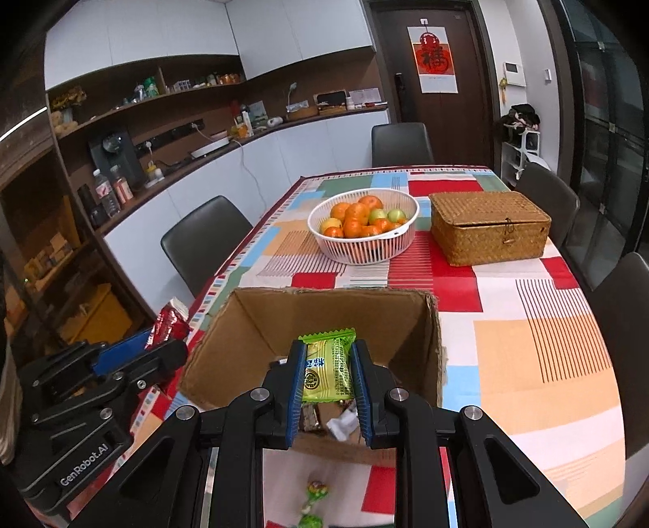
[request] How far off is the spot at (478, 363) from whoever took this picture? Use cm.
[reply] 29.0 centimetres
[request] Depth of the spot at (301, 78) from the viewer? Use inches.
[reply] 62.3 inches
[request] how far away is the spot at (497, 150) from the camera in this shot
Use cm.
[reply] 155.7 centimetres
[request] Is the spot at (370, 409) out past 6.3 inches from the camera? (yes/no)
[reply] no
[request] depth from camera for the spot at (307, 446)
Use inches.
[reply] 7.2 inches
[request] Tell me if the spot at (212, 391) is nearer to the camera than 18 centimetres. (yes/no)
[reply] no
